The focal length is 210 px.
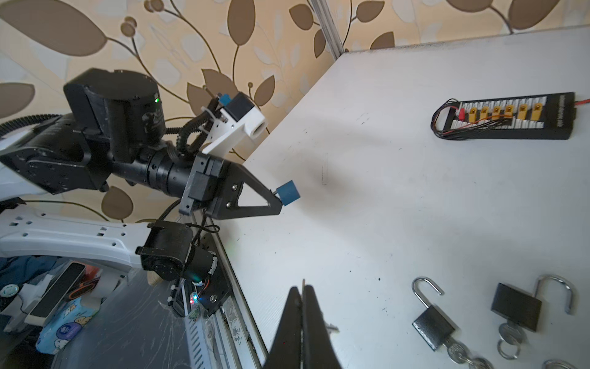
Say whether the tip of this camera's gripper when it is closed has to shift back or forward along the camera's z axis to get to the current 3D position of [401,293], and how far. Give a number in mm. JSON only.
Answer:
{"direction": "forward", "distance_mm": 173}

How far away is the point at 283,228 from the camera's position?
0.437 m

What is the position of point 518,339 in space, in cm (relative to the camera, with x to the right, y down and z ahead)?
(20.6, 14.4, 19.7)

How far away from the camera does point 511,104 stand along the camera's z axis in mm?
316

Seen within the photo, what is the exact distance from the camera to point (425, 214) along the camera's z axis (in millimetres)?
306

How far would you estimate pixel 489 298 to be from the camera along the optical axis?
22.5 centimetres

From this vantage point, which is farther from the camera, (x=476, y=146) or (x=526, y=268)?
(x=476, y=146)

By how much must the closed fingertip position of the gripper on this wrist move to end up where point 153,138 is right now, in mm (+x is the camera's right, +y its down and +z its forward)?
(-163, -92, 132)

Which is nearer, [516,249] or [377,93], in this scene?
[516,249]

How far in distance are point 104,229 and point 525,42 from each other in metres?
0.823

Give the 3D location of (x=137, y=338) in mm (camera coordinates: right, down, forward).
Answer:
(-377, 338, 469)

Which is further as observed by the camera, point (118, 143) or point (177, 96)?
point (177, 96)

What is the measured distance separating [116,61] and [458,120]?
2.460 feet

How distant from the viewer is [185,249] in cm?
40.0

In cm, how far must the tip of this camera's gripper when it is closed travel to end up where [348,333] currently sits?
23.5

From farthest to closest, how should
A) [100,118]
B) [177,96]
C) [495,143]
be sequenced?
[177,96], [495,143], [100,118]

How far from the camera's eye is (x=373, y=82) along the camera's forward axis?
567 mm

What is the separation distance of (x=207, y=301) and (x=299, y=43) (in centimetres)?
78.1

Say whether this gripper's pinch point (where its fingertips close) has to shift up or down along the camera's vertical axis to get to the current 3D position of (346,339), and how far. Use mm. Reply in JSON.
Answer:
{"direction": "down", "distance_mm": 145}

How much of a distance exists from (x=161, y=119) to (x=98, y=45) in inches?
18.07

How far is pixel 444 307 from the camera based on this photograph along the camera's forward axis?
0.784 ft

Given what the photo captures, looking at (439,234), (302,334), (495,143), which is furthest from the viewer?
(495,143)

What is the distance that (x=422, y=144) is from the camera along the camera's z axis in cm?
37.5

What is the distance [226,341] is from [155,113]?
35.2 centimetres

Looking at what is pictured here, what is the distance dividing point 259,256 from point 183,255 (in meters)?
0.141

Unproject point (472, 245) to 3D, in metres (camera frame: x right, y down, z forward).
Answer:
(0.211, 0.078, 0.257)

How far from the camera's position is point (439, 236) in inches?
11.06
